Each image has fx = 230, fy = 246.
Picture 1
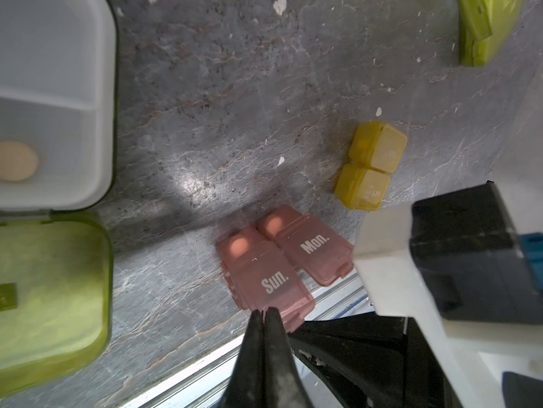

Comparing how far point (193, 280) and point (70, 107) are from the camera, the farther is point (193, 280).
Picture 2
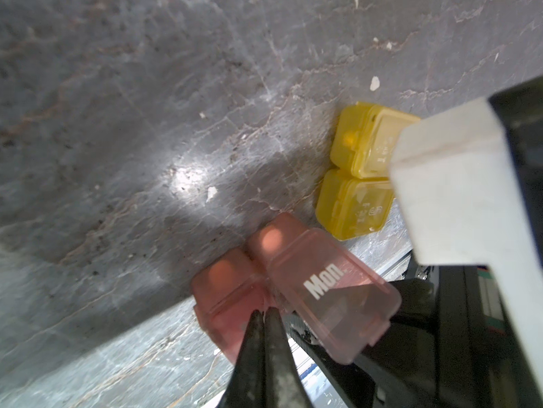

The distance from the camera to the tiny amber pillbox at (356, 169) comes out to 9.9 cm.
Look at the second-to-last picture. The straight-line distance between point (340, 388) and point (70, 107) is 19.1 cm.
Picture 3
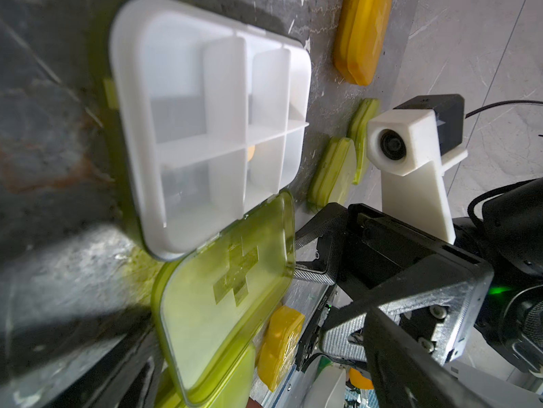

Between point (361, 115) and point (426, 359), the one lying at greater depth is point (361, 115).
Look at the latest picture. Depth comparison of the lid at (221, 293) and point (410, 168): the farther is point (410, 168).
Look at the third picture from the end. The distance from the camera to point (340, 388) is 14.8 cm.
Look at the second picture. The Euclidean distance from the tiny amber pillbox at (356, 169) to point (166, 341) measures 11.0 cm.
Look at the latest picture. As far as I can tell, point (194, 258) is 9.5 cm from the camera.
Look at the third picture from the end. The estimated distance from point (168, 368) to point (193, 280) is 6.2 cm.
